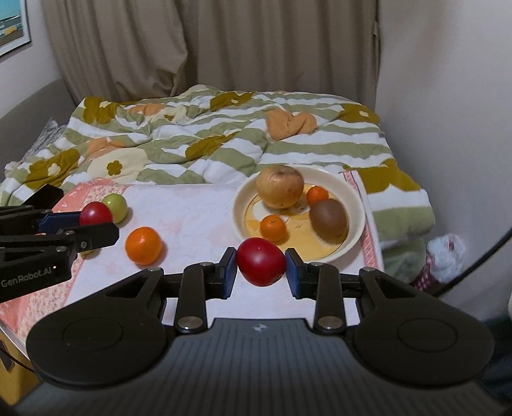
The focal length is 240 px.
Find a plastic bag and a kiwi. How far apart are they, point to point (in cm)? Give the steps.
Plastic bag: pixel (447, 250), depth ≈ 56.5 cm
Kiwi: pixel (328, 215), depth ≈ 32.4 cm
Gap in the image plane ≈ 51.7 cm
Depth gap = 56.5 − 32.4 = 24.1 cm
Total distance = √(gap in the image plane² + depth gap²) = √(51.7² + 24.1²) = 57.0 cm
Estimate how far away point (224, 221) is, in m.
0.383
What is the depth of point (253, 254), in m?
0.129
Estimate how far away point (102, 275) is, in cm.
31.0
